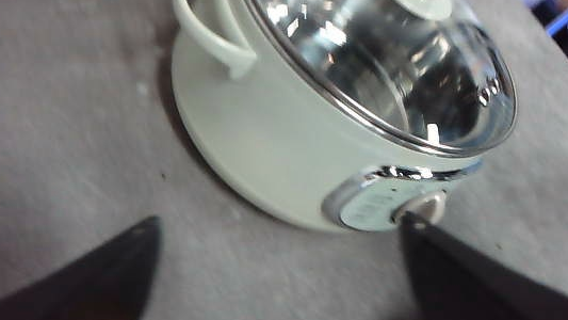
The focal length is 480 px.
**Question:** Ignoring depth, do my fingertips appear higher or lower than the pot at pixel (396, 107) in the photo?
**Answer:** lower

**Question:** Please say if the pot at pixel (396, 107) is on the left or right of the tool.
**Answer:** right

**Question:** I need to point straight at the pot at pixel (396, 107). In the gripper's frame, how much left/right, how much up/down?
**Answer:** right by 10.0 cm, then down by 5.4 cm

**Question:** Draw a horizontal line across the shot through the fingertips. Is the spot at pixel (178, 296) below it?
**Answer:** yes

